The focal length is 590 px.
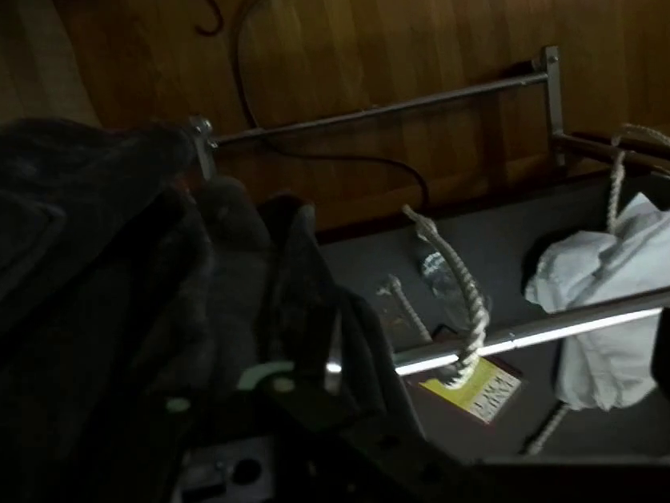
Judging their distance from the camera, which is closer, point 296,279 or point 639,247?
point 296,279

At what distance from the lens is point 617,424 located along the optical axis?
0.985m

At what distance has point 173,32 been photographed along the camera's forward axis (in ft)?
3.807

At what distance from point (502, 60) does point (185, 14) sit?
64.4cm

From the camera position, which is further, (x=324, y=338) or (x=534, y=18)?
(x=534, y=18)

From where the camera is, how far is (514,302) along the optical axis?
942mm

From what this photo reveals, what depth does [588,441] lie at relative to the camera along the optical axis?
99.1 centimetres

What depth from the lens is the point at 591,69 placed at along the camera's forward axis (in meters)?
1.255

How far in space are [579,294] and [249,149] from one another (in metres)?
0.721

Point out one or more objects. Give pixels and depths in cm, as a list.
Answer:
- bottom rail (588,323): 46.5 cm

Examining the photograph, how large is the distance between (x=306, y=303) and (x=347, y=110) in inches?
33.96

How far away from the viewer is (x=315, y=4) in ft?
3.828

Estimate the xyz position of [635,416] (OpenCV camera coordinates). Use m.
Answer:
(0.525, 0.288, 0.982)

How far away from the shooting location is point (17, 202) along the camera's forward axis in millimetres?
319

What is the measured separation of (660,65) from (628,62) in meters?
0.080

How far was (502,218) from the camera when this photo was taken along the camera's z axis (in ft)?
2.941

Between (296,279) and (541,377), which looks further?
(541,377)

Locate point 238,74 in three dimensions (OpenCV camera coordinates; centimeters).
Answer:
(-18.8, -35.2, 119.4)
